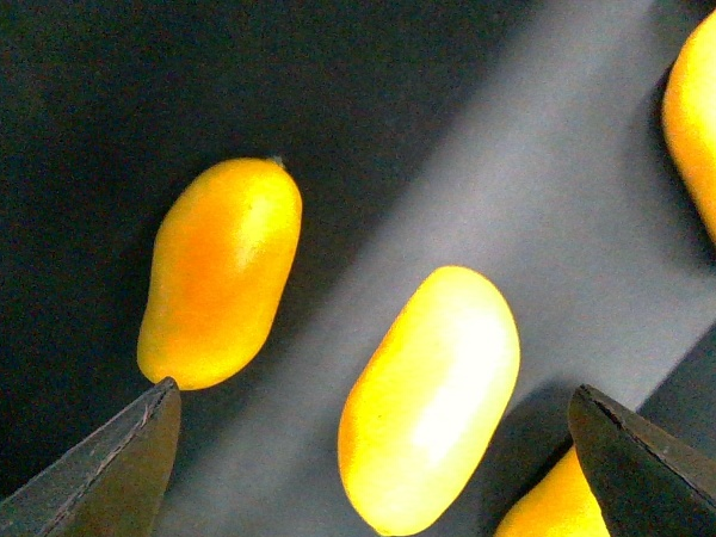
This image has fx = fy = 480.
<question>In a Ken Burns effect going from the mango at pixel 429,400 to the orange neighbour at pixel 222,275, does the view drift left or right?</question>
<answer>left</answer>
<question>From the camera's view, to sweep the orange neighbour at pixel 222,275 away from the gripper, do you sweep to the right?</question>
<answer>no</answer>
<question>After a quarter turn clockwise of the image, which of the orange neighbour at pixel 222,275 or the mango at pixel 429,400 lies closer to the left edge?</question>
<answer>the mango</answer>
